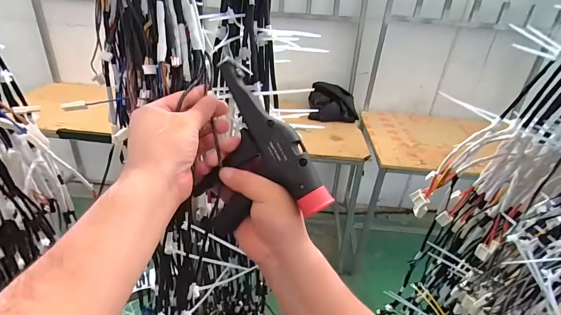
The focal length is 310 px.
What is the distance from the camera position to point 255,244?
33.9 centimetres

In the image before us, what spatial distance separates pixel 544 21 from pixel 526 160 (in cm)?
120.0

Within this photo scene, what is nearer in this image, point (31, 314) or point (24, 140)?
point (31, 314)

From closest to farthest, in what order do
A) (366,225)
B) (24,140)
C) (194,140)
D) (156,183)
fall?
(156,183) < (194,140) < (24,140) < (366,225)

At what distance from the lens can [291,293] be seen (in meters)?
0.343

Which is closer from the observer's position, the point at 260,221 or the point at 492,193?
the point at 260,221

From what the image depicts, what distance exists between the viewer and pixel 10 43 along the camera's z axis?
5.181 ft

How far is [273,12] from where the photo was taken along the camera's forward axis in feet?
5.024

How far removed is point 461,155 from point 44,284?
0.618 m

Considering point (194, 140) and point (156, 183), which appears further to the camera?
point (194, 140)

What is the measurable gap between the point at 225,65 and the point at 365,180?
1115 millimetres

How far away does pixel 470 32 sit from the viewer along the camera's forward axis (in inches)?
57.81

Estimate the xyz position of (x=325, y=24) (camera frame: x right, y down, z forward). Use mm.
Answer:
(223, -665, 1561)

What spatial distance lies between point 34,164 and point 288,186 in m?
0.502

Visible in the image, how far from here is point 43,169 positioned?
56.9 cm

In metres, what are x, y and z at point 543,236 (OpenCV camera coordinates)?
(0.364, 0.109, 0.433)

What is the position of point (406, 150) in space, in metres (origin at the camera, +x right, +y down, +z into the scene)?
(0.553, -0.032, 1.374)

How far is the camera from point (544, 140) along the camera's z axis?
48.9 centimetres

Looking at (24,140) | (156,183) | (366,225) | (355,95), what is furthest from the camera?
(355,95)

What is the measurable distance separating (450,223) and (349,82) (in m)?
1.179

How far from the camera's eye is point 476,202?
1.933 feet

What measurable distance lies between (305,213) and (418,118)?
156.7 centimetres

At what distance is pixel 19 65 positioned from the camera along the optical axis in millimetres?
1638
